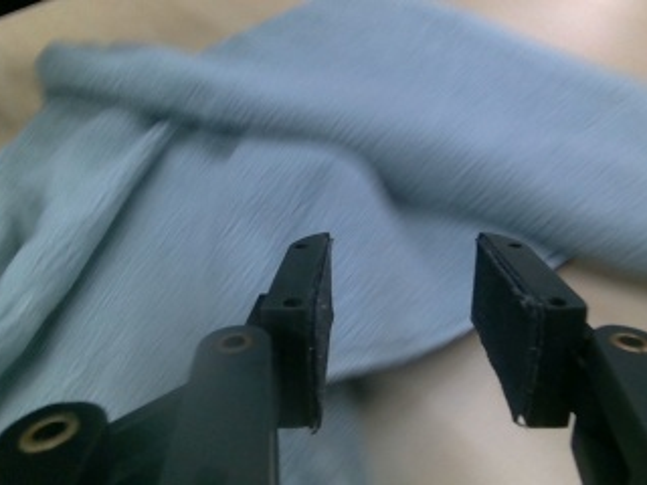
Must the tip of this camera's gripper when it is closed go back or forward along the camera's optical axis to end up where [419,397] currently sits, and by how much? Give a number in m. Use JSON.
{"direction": "forward", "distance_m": 0.060}

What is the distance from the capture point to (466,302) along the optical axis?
18.6 cm

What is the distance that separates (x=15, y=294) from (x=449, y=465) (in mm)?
184

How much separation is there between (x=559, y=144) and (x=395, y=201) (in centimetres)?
8.7

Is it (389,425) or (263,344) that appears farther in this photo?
(389,425)

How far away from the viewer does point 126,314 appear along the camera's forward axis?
186 mm

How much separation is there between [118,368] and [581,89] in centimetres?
26.4

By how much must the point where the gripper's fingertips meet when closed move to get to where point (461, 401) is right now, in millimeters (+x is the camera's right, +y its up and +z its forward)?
(35, -56, 56)

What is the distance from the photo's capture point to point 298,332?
0.073 metres

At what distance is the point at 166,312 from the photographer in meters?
0.185

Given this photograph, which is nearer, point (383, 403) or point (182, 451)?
point (182, 451)

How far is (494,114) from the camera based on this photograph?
0.226 meters

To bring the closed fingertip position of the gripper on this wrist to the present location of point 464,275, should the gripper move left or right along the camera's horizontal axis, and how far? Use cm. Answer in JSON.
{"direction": "right", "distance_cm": 4.4}

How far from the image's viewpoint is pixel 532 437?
155 mm

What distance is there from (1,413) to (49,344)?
0.096 ft

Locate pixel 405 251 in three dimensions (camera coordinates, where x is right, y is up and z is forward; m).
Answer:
(0.037, -0.004, 0.196)

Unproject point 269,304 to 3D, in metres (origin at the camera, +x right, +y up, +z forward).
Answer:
(-0.009, -0.010, 0.075)

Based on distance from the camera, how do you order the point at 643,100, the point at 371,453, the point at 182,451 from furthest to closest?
1. the point at 643,100
2. the point at 371,453
3. the point at 182,451

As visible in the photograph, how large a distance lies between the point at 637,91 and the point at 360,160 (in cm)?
16.2

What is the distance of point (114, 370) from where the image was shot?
17.4 cm

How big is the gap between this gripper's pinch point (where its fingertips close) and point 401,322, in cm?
7.3

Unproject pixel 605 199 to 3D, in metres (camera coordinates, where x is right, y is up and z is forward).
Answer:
(0.128, 0.020, 0.188)

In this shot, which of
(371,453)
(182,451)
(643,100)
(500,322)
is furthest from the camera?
(643,100)

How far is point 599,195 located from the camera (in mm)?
189

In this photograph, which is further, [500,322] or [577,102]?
[577,102]

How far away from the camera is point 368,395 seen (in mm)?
176

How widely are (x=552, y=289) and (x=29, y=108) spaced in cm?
37.0
